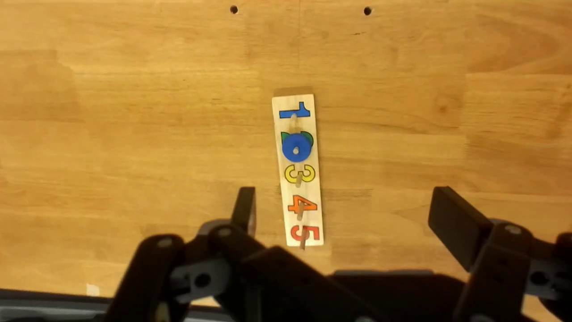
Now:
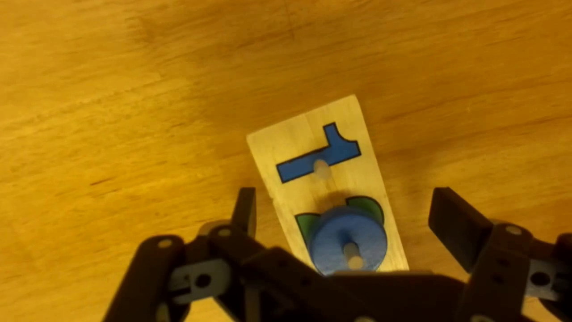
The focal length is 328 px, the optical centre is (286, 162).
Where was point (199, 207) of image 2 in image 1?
[247, 119]
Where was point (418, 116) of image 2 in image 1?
[335, 108]
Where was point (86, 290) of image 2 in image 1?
[195, 138]
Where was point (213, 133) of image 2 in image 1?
[260, 93]
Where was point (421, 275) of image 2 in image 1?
on the gripper
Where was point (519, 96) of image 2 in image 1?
[374, 112]
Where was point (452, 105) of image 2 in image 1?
[348, 108]
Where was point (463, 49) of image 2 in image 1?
[356, 89]
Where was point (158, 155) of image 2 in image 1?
[238, 95]
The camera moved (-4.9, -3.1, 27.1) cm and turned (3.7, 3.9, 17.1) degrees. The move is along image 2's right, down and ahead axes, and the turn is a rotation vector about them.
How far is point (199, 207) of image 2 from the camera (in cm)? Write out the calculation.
In image 1: (247, 119)
Lens distortion: small
With the camera's turn undone = (247, 119) rotated by (-3.7, -3.9, -17.1) degrees = (217, 156)
Parallax in y = 156 − 207 = -51 px
Pixels from centre = 156 − 162 = -6 px
Depth = (focal length × move down − pixels from centre × move ahead) / parallax = (328 × (-3.1) − (-6) × 27.1) / (-51) = (-1016.8 − (-162.6)) / (-51) = -854.2 / (-51) = 16.7 cm
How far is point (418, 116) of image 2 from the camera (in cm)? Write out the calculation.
In image 1: (335, 108)
Lens distortion: small
With the camera's turn undone = (335, 108) rotated by (-3.7, -3.9, -17.1) degrees = (298, 121)
Parallax in x = 298 − 418 = -120 px
Pixels from centre = 298 − 286 = 12 px
Depth = (focal length × move right − pixels from centre × move ahead) / parallax = (328 × (-4.9) − 12 × 27.1) / (-120) = (-1607.2 − 325.2) / (-120) = -1932.4 / (-120) = 16.1 cm
